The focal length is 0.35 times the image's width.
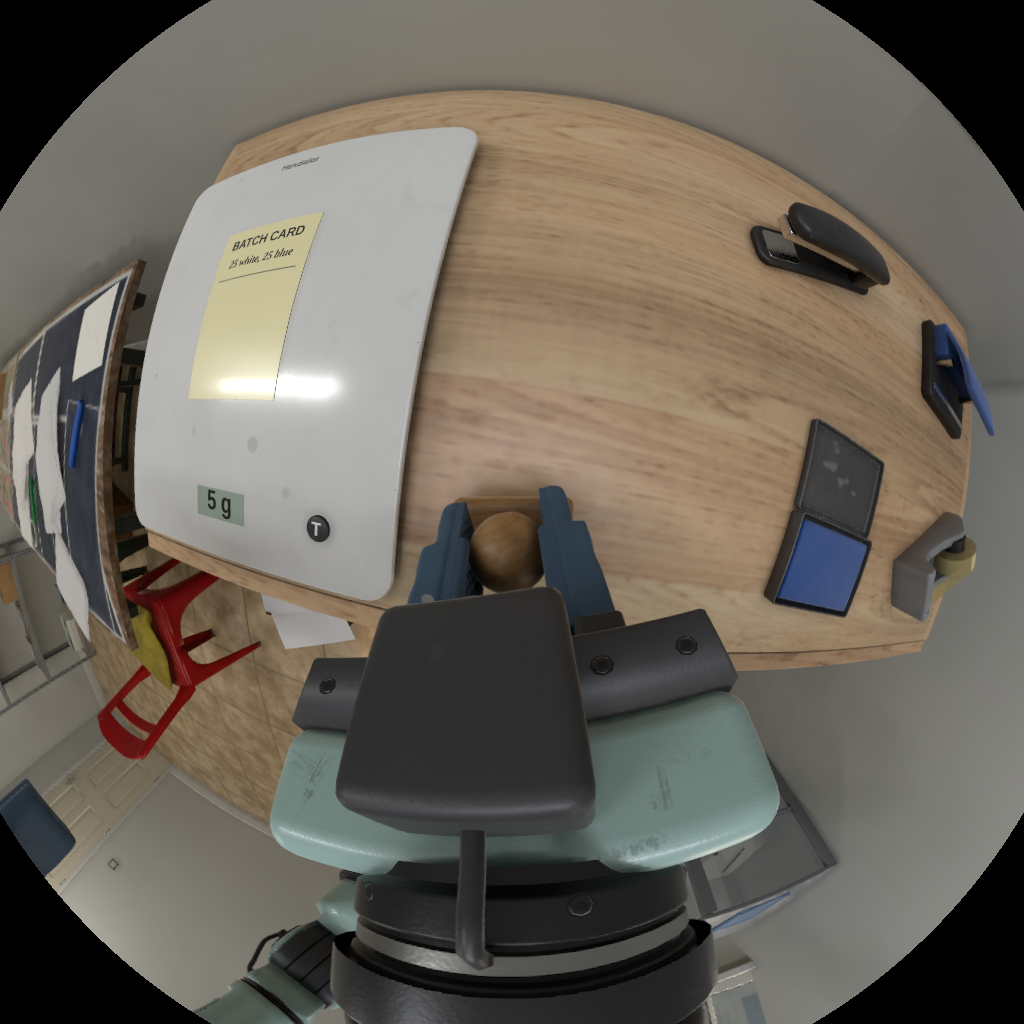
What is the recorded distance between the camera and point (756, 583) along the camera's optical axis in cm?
22.4

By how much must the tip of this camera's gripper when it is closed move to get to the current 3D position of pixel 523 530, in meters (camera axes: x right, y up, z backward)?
(0.006, -0.003, 0.031)

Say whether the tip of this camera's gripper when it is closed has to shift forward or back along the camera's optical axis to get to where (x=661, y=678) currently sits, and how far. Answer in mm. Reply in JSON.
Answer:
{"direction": "back", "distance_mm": 100}

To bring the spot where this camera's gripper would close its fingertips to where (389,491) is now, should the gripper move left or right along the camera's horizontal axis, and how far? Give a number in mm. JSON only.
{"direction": "left", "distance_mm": 71}

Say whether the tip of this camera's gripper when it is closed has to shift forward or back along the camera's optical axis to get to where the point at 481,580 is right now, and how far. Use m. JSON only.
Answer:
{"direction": "back", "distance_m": 0.028}

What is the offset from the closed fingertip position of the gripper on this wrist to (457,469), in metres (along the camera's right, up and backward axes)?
(-0.032, 0.030, -0.060)

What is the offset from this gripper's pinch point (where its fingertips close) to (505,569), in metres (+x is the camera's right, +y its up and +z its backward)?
(0.000, -0.016, 0.035)

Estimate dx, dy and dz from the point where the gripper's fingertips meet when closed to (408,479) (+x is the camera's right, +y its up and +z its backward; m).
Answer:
(-0.064, 0.025, -0.062)

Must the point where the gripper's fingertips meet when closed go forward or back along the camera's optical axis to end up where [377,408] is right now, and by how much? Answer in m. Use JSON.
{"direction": "forward", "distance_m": 0.037}

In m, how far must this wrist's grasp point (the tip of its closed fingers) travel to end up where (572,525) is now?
0.044

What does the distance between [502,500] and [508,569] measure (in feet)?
0.209

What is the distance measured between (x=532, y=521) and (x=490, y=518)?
16mm

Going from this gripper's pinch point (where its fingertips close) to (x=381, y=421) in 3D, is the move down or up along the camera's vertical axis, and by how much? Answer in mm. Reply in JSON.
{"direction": "up", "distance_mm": 57}

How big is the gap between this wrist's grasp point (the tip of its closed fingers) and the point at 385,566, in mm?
99

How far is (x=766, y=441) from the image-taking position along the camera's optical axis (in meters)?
0.206

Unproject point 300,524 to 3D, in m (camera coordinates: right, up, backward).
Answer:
(-0.141, -0.008, -0.210)

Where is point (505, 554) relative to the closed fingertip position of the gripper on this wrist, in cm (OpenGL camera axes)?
(0.0, -1.1, 3.5)

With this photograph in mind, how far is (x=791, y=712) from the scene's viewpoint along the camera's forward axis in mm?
659

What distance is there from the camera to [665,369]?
0.662 ft
